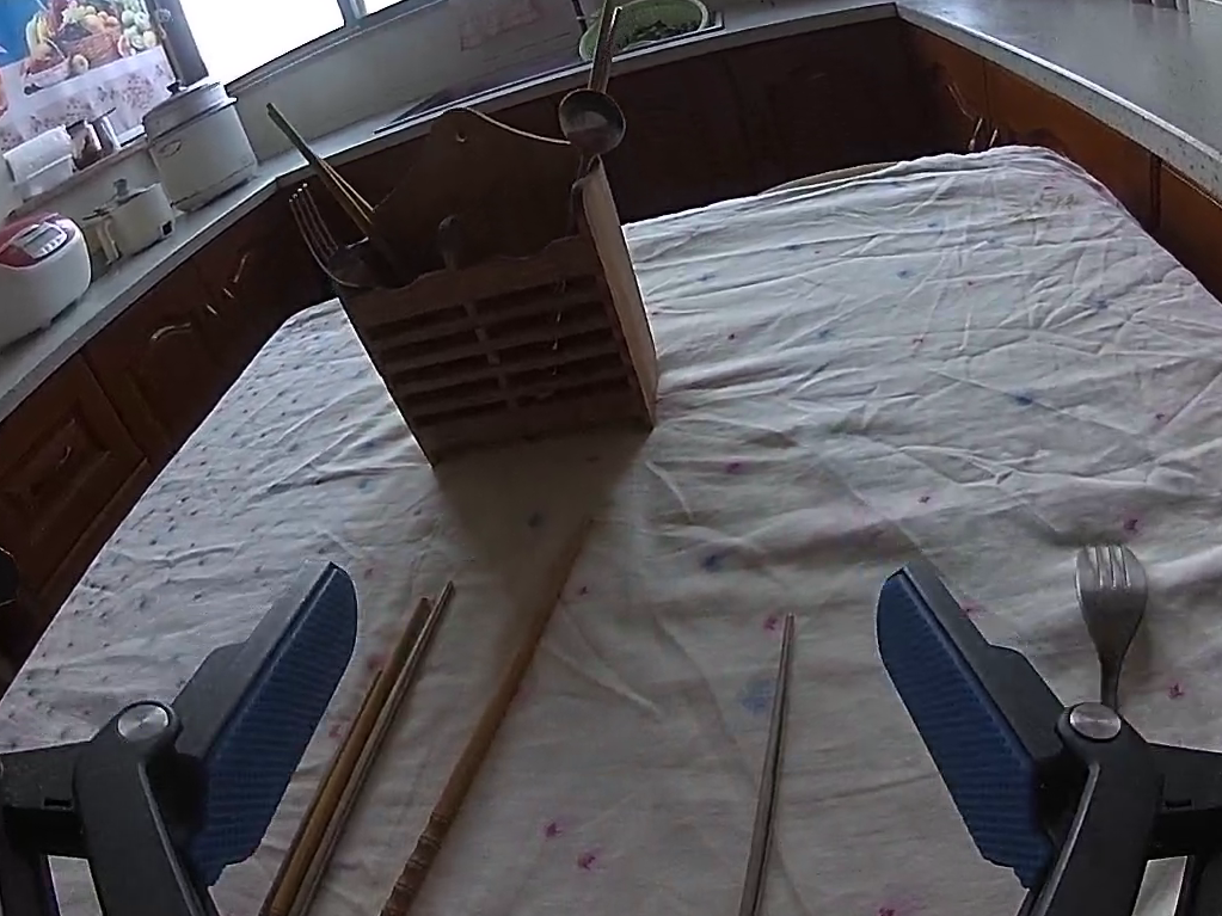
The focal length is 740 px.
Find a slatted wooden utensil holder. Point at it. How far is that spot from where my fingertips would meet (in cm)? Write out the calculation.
Where the fingertips would meet: pixel (617, 571), depth: about 12.9 cm
Slatted wooden utensil holder: pixel (499, 349), depth: about 38.9 cm
Ahead = object depth - fingertip depth = 38.9 - 12.9 = 26.0 cm
Right of the fingertips: about -6.0 cm
Down from the fingertips: about -4.7 cm
Straight-line distance = sqrt(ahead^2 + right^2 + down^2) = sqrt(26.0^2 + (-6.0)^2 + (-4.7)^2) = 27.1 cm
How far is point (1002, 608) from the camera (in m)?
0.24
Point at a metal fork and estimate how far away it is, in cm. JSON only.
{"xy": [1110, 581], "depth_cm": 21.5}
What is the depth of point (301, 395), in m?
0.58
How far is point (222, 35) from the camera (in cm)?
214.5
